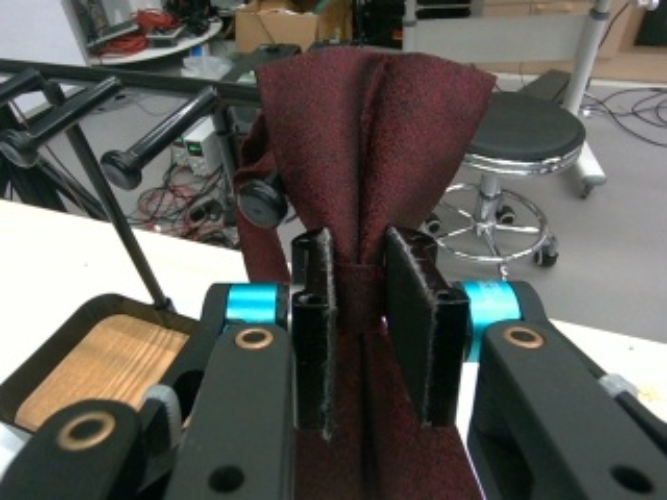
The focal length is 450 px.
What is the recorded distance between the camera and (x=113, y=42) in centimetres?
247.0

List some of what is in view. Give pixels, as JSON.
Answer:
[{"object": "bow tie", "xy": [372, 126]}]

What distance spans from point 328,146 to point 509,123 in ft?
3.154

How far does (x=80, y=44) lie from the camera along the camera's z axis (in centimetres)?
214.3

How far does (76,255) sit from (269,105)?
34.0 cm

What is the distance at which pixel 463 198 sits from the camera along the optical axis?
143.1 centimetres

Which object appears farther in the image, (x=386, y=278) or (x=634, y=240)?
(x=634, y=240)

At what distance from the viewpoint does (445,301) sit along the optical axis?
78mm

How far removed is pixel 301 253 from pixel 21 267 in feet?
1.263

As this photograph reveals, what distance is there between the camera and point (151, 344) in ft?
0.972

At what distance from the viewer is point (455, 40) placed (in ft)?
5.011

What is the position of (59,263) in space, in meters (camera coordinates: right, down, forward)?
(-0.238, 0.012, 0.381)

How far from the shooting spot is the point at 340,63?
0.118m

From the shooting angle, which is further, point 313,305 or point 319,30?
point 319,30

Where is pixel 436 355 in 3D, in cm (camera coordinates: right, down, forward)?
(1.8, 1.8, 8.0)

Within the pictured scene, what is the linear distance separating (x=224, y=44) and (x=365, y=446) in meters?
3.032

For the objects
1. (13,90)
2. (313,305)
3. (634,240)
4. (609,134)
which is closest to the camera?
(313,305)

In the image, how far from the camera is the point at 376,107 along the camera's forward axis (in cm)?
12.3
